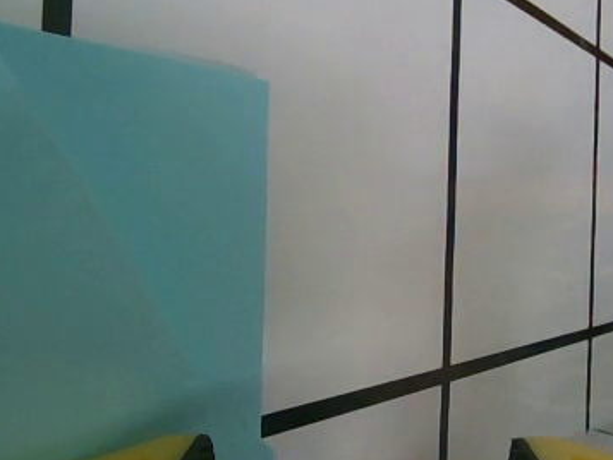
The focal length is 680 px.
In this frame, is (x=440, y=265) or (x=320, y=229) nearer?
(x=320, y=229)

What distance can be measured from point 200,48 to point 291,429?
67 millimetres

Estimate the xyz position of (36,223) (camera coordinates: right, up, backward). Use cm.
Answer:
(-3.4, 0.1, -8.7)

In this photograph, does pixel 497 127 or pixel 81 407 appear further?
pixel 497 127

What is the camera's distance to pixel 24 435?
0.285 feet

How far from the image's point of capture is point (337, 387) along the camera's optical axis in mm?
132

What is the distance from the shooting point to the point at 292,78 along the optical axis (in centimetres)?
12.0

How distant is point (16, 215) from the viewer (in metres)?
0.085

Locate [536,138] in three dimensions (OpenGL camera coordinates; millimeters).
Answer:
(69, 27, -198)

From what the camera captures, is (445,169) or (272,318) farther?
(445,169)

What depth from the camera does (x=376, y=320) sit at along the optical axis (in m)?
0.141

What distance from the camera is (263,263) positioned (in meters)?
0.116

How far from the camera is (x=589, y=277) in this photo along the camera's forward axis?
9.22 inches

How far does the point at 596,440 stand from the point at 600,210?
0.132 meters

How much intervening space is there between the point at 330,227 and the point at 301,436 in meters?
0.039

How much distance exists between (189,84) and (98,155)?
0.063 feet

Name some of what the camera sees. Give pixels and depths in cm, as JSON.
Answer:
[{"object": "turquoise paper", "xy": [11, 287], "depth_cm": 8.5}]

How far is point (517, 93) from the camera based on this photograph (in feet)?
0.613
